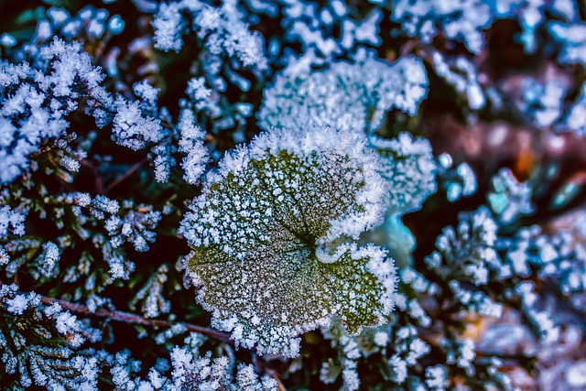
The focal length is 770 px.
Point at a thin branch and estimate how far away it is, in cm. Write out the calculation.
Location: (135, 318)
Edge pixels: (41, 299), (232, 342)
Size in pixels = sqrt((232 - 41)^2 + (342 - 299)^2) = 196 px
Physical size: about 3.8 cm
Depth = focal length * physical size / size in pixels = 770 * 3.8 / 196 = 14.9 cm
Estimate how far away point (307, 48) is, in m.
0.173
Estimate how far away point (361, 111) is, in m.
0.156
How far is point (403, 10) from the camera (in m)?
0.178
